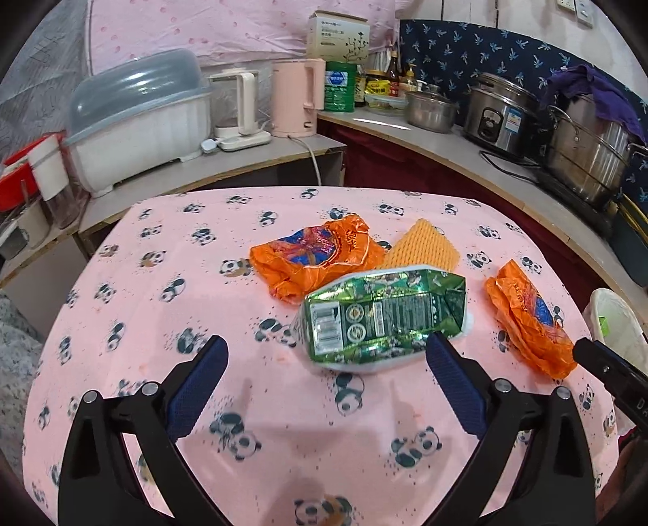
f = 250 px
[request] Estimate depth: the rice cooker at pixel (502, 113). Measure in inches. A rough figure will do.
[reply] about 20 inches
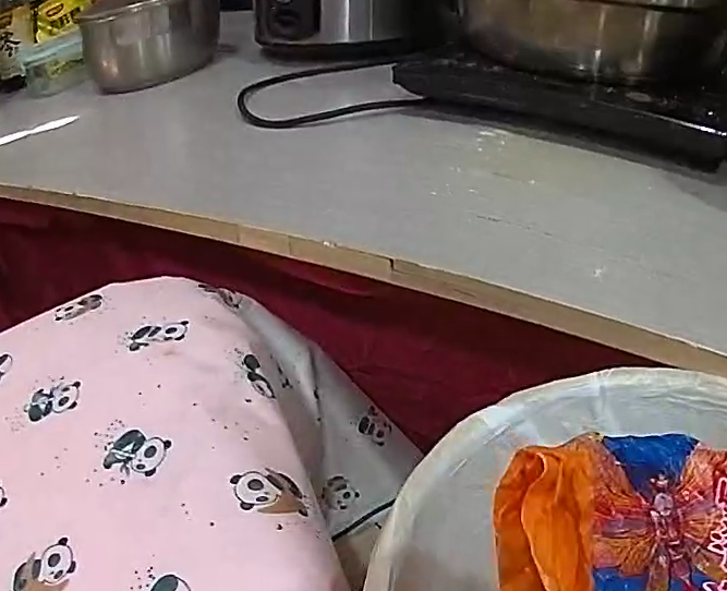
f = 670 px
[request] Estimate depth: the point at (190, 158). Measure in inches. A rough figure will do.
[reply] about 21 inches
